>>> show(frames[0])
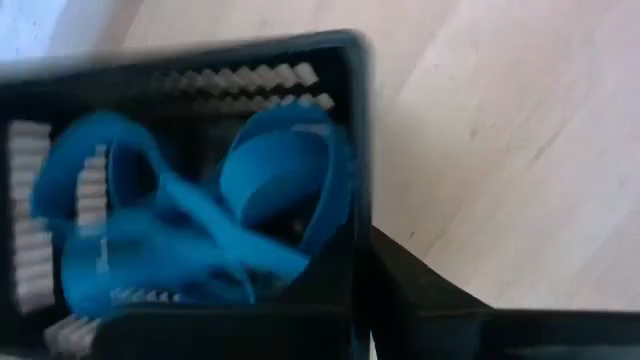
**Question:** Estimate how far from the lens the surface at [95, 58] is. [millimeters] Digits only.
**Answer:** 187

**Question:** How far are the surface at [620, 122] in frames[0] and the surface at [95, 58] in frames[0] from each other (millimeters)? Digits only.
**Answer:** 262

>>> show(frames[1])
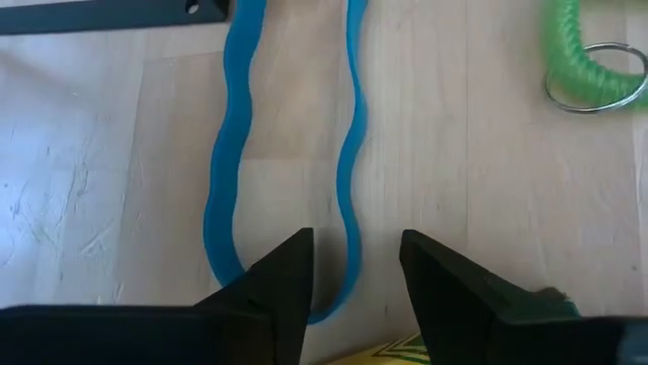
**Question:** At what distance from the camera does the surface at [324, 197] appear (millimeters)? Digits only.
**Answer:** 105

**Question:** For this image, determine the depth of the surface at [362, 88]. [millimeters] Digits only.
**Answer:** 105

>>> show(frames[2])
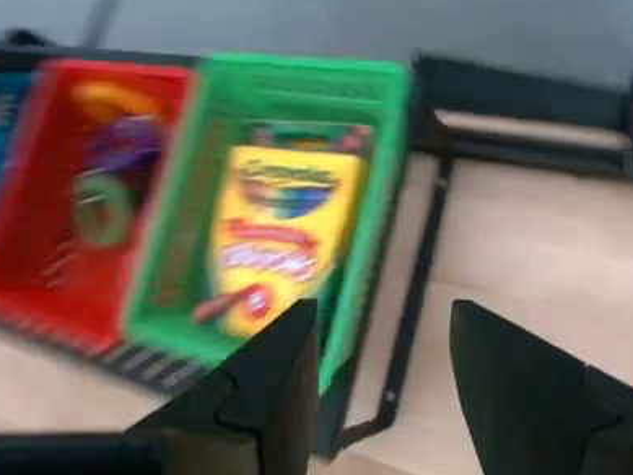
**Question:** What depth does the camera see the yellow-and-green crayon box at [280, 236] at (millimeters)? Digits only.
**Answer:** 288

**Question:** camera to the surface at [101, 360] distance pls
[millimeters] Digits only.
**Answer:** 334

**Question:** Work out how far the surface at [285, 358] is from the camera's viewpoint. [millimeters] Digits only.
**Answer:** 77

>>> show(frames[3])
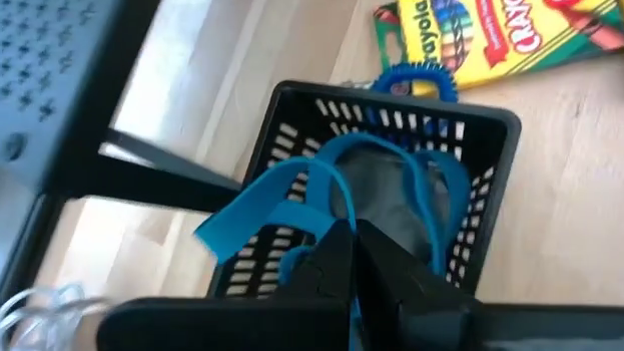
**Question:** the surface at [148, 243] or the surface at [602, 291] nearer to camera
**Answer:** surface at [602, 291]

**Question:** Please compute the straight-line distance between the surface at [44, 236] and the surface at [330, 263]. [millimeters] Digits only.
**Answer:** 355

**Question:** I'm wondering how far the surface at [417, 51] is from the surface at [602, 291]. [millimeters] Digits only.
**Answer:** 149

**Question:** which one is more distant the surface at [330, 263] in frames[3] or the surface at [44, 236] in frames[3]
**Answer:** surface at [44, 236] in frames[3]

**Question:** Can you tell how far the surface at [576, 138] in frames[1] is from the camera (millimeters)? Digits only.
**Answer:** 87

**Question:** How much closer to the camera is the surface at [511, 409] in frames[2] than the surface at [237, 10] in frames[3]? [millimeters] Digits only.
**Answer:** 193

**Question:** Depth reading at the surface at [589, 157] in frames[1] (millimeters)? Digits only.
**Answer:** 86

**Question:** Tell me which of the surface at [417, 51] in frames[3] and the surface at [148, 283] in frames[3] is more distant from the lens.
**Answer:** surface at [148, 283] in frames[3]

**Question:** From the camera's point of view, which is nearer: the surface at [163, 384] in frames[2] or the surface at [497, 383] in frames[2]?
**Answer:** surface at [497, 383] in frames[2]

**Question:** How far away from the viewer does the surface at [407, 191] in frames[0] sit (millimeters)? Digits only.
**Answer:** 148

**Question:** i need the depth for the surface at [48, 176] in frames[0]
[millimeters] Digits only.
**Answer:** 159

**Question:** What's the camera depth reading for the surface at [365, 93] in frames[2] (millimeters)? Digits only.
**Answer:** 273

